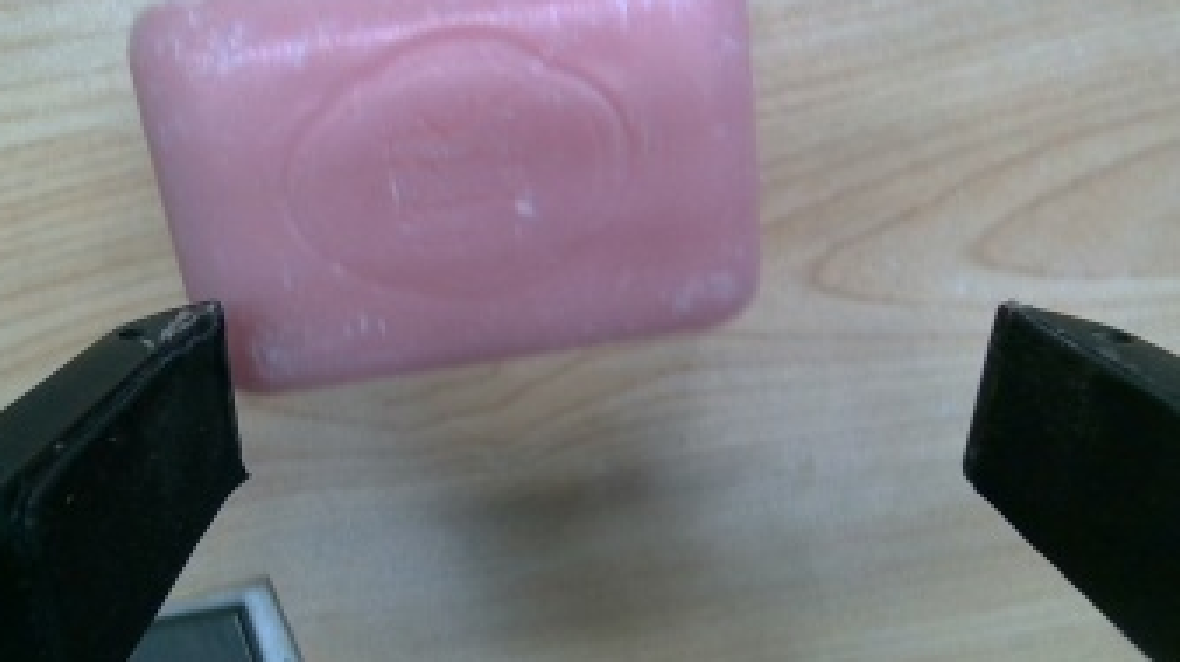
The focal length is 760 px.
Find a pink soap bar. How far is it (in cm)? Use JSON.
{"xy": [453, 127], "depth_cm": 9.5}
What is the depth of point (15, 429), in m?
0.064
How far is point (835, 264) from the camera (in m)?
0.128
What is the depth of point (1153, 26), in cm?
12.0
